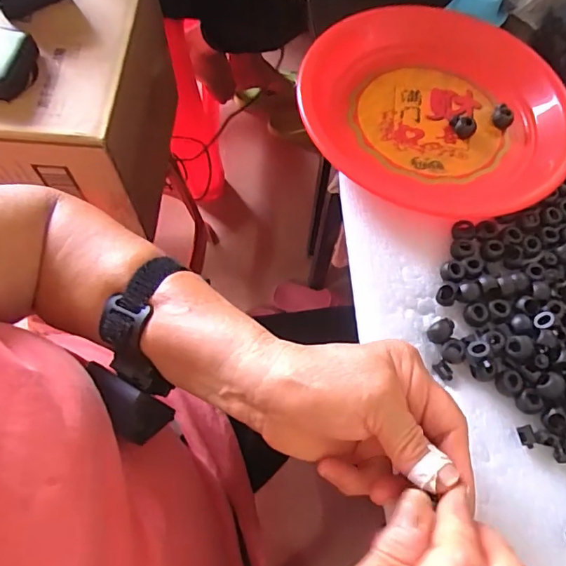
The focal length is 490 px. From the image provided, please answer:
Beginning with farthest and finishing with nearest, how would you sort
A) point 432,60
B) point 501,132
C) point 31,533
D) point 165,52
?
point 165,52 > point 432,60 > point 501,132 > point 31,533

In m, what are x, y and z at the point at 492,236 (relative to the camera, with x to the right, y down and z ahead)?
(0.159, -0.036, 0.360)

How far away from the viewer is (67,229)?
35.4 cm

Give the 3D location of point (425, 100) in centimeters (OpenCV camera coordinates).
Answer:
(12.7, -16.2, 42.6)

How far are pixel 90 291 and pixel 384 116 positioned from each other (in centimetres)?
27.2

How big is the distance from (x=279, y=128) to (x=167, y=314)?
3.662 feet

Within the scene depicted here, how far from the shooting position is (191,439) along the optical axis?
0.467 metres

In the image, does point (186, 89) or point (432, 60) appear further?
point (186, 89)

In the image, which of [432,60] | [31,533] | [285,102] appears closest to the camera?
[31,533]

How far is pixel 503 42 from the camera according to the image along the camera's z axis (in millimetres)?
440

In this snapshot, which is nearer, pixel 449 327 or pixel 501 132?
pixel 449 327

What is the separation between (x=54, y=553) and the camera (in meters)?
0.247

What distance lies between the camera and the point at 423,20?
0.448 metres

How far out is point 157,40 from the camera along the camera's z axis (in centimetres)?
86.9

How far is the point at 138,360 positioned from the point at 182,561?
140 millimetres

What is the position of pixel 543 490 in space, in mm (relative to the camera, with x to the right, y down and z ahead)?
(166, 132, 301)

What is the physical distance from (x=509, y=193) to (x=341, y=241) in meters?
0.562

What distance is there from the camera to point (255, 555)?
0.452 metres

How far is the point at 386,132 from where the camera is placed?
1.341 feet

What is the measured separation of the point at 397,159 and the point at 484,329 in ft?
0.505

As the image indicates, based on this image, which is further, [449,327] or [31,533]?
[449,327]

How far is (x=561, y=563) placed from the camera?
284mm

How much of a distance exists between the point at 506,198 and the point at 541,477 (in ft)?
0.649
